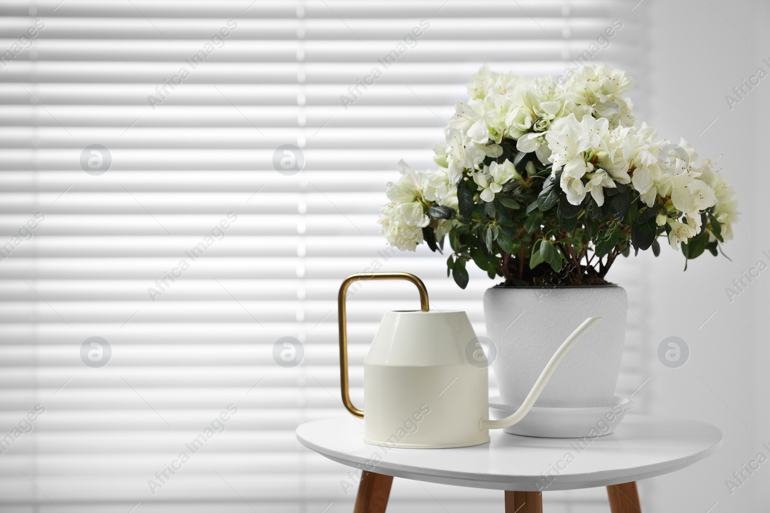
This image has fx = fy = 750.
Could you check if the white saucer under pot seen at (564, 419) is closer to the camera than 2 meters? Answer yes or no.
yes

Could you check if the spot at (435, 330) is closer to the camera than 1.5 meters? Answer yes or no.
yes

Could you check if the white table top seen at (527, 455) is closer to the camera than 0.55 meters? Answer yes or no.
no

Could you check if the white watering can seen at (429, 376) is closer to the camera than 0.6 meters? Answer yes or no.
no

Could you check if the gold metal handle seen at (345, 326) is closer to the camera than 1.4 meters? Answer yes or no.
yes

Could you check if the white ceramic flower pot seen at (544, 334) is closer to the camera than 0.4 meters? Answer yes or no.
no

